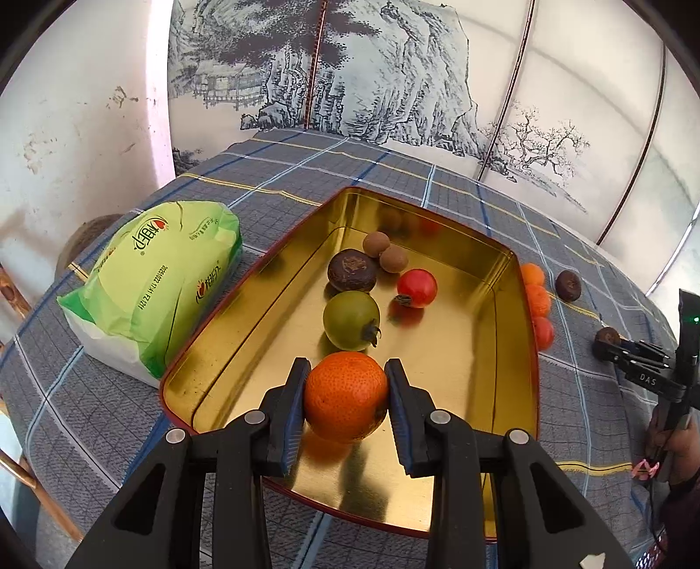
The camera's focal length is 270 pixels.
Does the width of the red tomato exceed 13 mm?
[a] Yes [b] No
a
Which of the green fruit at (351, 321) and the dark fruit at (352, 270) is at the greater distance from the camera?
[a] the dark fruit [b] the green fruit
a
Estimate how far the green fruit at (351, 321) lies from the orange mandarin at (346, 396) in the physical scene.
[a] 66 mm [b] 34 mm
a
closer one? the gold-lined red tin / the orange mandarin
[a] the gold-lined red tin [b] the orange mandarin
b
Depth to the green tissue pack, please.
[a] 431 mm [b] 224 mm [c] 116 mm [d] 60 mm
c
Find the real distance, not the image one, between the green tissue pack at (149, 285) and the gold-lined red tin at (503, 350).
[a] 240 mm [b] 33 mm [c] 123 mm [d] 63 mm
a
